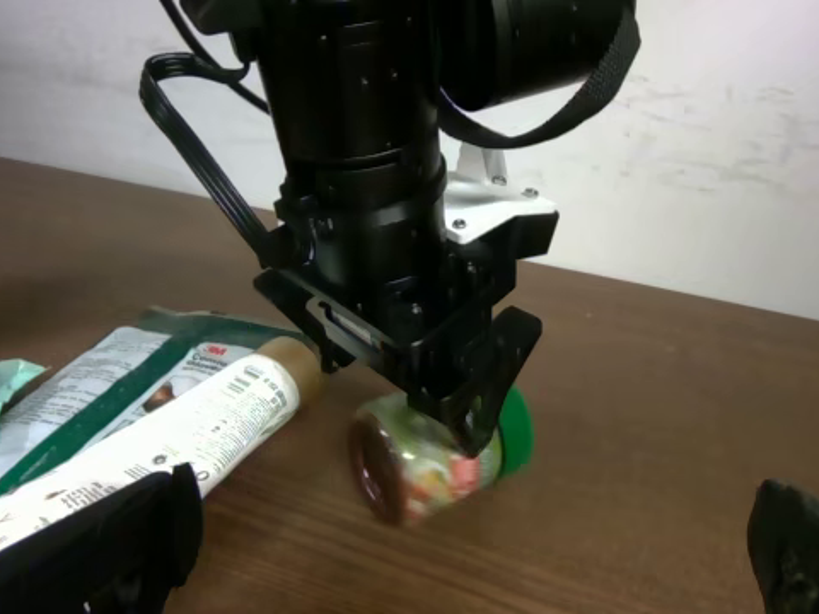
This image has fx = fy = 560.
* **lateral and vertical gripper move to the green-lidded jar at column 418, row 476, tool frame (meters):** left 0.02 and down 0.11
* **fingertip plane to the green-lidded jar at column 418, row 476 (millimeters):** 135
